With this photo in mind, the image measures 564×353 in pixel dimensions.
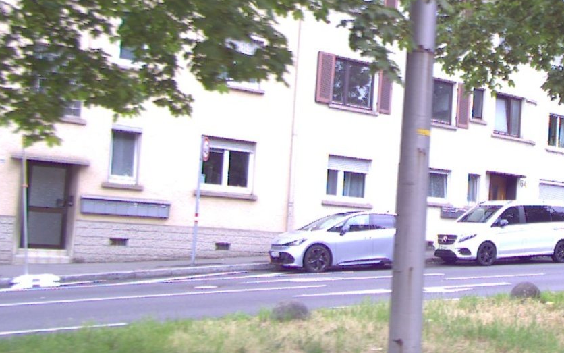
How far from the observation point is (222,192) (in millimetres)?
19518

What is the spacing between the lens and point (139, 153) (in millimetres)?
18725

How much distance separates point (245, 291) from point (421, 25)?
724cm

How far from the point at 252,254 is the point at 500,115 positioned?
10.8 metres

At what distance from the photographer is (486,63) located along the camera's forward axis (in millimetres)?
8512

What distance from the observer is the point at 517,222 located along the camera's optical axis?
19305 mm

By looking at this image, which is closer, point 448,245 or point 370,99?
point 448,245

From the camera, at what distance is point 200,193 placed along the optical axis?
759 inches

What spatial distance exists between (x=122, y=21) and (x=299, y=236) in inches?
437

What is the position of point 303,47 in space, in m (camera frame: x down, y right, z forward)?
(-3.76, 0.70, 20.58)

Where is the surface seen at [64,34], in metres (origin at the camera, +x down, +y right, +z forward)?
(-1.11, -1.74, 5.98)

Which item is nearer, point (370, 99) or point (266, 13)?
point (266, 13)

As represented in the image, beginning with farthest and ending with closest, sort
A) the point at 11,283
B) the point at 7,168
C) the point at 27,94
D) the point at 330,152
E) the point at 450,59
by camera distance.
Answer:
1. the point at 330,152
2. the point at 7,168
3. the point at 11,283
4. the point at 450,59
5. the point at 27,94

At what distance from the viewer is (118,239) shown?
1868cm

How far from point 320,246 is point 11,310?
27.1 ft

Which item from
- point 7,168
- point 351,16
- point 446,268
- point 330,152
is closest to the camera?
point 351,16

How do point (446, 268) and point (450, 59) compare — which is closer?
point (450, 59)

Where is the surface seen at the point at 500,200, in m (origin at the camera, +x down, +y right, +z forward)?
(0.68, 6.61, 19.34)

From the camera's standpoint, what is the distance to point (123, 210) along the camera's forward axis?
728 inches

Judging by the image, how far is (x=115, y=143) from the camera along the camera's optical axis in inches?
742

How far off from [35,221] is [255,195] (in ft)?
18.4

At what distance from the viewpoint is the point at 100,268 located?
16.1 metres

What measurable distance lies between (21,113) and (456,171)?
18.6 metres
